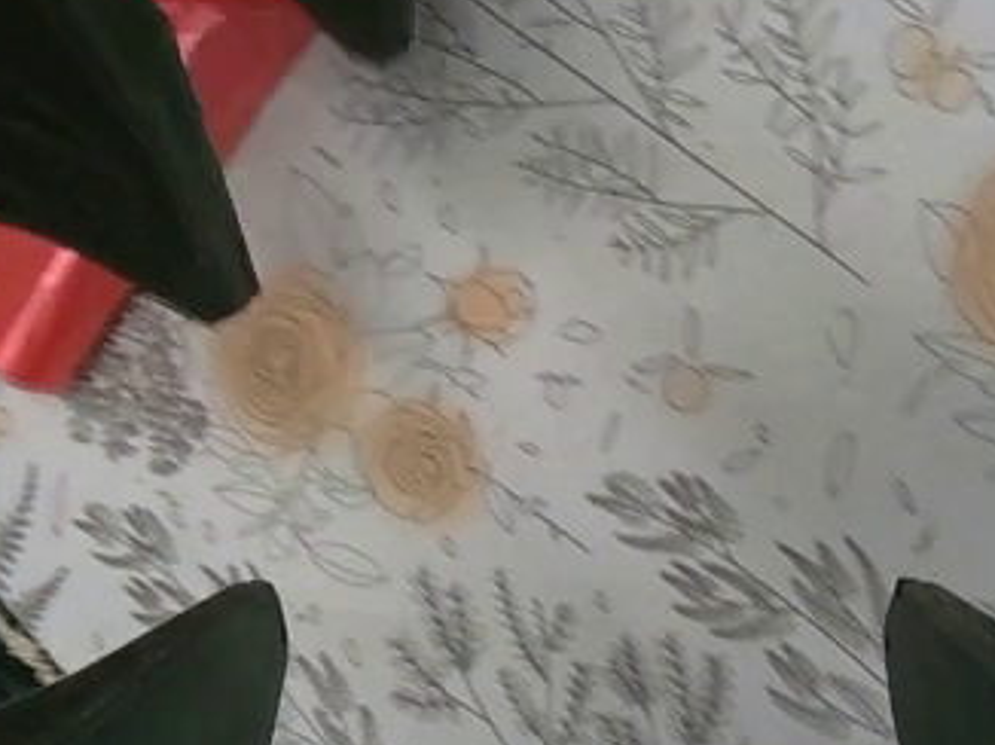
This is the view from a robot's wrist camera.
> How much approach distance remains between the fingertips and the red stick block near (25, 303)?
12 centimetres
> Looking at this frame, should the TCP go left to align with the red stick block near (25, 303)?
yep
